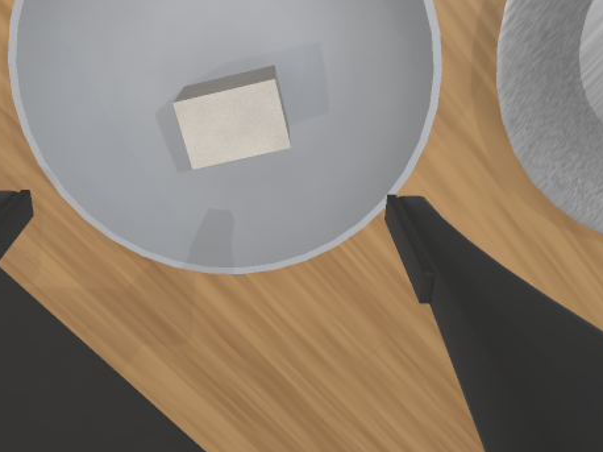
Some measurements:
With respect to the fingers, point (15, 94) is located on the left.
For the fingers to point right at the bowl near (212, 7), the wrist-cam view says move up.
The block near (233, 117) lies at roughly 23.7 cm from the camera.
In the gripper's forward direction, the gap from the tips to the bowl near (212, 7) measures 14.9 cm.
